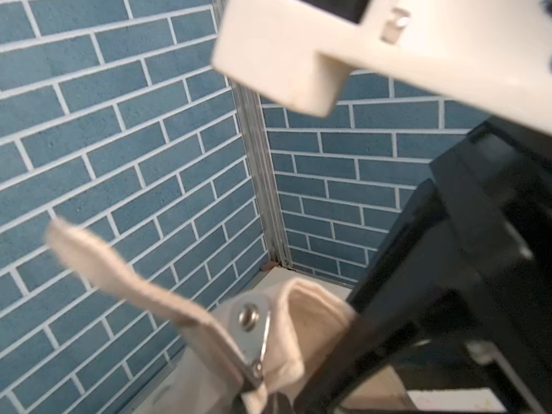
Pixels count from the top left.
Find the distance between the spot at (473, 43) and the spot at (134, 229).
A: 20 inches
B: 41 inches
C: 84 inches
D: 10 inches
A: 20 inches
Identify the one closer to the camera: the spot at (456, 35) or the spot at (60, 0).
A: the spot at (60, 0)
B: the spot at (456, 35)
B: the spot at (456, 35)
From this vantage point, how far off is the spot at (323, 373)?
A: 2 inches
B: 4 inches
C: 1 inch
B: 4 inches
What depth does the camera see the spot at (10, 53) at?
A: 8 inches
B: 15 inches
B: 15 inches
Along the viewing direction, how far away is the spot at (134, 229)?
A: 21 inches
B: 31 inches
A: 21 inches
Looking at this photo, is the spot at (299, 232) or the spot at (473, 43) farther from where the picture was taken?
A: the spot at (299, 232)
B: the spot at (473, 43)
A: the spot at (299, 232)
